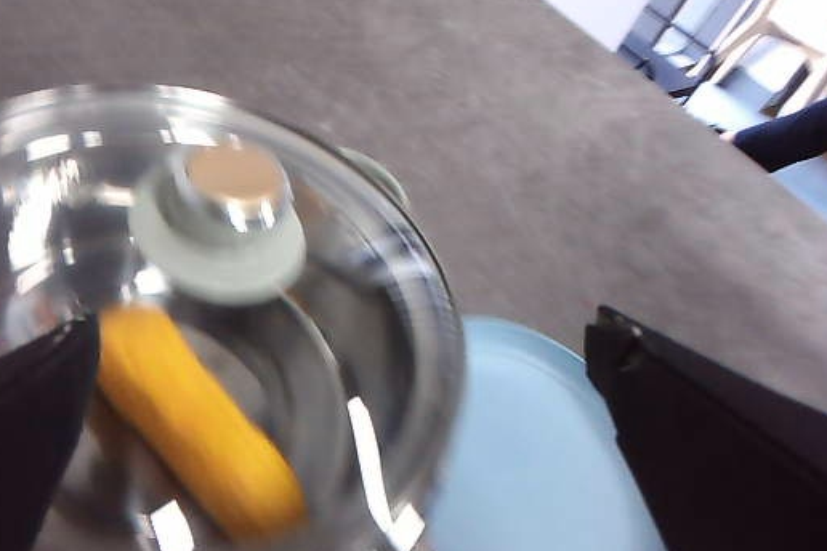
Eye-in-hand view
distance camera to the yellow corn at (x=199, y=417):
0.314 meters
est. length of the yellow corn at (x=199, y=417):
0.125 meters
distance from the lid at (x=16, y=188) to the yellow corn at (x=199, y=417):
0.131 meters
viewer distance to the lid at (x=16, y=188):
0.327 meters
